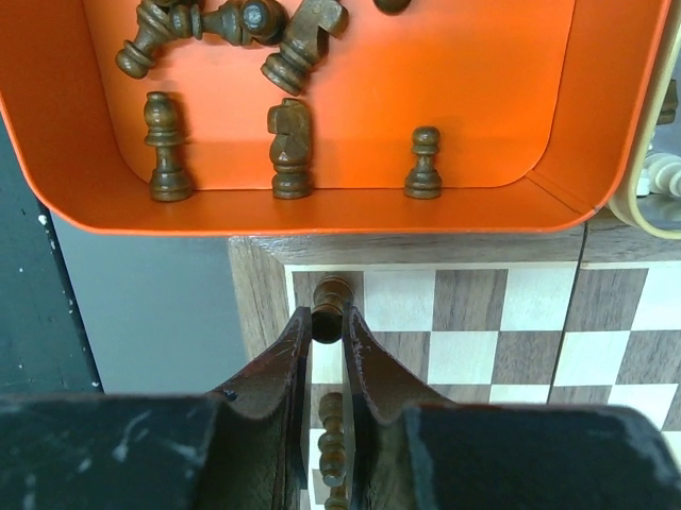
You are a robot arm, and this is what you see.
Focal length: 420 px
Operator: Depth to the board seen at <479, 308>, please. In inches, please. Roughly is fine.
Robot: about 7 inches
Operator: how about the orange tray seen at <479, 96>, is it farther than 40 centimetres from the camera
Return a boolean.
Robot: false
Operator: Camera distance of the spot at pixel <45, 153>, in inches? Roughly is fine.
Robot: about 5 inches
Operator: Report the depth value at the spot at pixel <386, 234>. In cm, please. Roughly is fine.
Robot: about 17 centimetres
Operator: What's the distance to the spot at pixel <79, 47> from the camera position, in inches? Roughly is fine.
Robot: about 6 inches
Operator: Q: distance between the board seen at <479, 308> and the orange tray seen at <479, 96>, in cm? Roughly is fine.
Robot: about 9 centimetres
